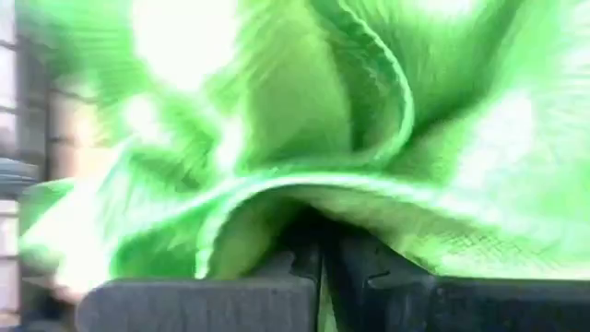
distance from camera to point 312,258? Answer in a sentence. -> The depth is 66 millimetres.
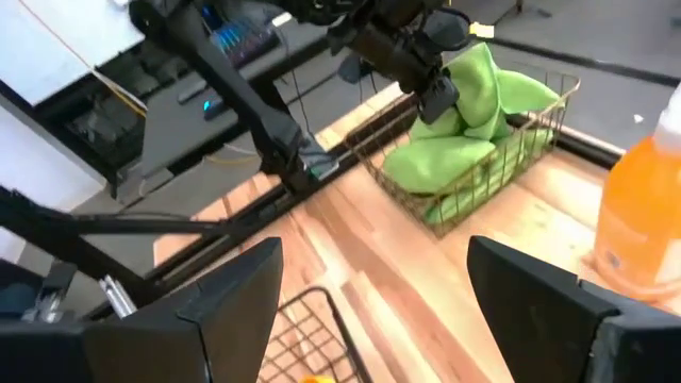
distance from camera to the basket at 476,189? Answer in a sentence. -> The depth is 513 millimetres.
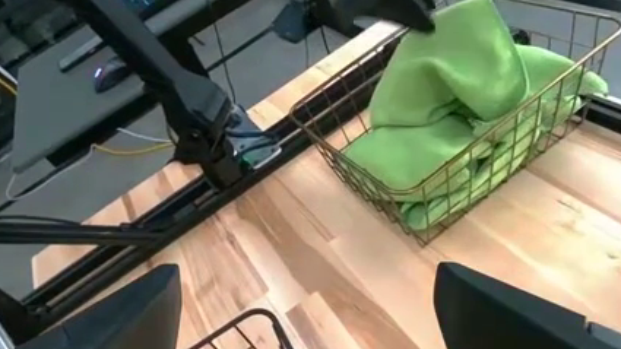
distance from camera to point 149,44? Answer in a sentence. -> The depth is 549 millimetres.
